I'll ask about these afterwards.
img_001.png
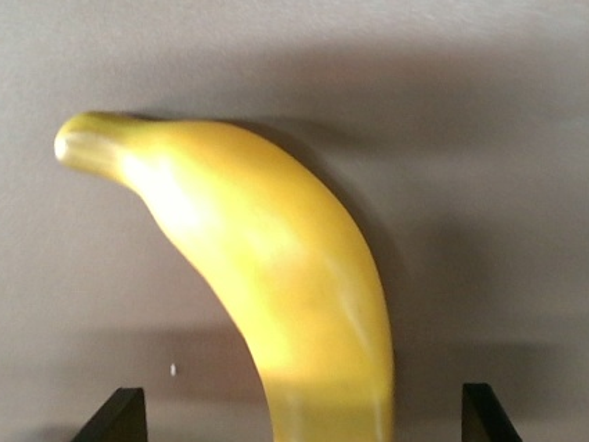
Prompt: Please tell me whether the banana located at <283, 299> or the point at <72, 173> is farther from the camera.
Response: point at <72, 173>

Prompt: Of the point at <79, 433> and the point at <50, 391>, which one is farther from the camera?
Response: point at <50, 391>

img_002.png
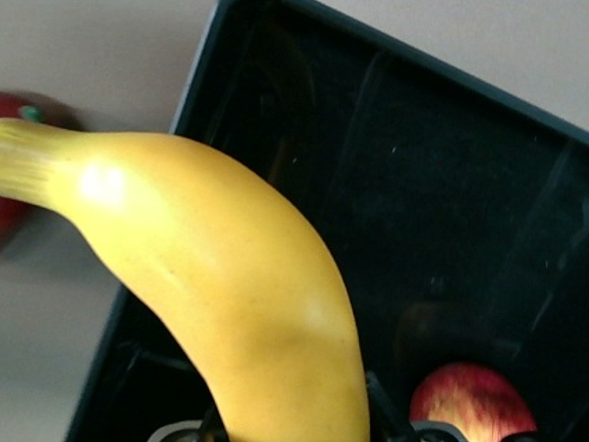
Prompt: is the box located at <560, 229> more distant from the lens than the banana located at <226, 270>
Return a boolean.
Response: True

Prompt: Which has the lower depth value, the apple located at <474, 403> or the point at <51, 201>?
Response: point at <51, 201>

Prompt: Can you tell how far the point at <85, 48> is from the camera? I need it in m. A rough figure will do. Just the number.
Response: 0.26

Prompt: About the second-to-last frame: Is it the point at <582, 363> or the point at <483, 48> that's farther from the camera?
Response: point at <582, 363>

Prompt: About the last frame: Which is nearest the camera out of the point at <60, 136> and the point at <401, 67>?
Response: point at <60, 136>

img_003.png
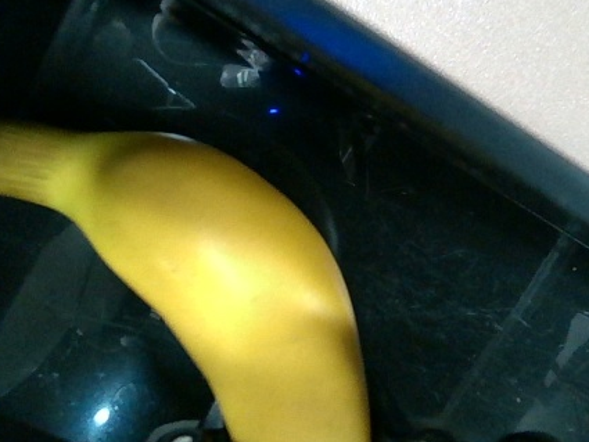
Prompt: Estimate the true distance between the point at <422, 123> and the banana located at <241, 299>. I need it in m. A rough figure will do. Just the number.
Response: 0.07

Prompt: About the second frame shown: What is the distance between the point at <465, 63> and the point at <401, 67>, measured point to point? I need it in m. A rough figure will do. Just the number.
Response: 0.03

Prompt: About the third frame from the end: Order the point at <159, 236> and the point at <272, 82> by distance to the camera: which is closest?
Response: point at <272, 82>

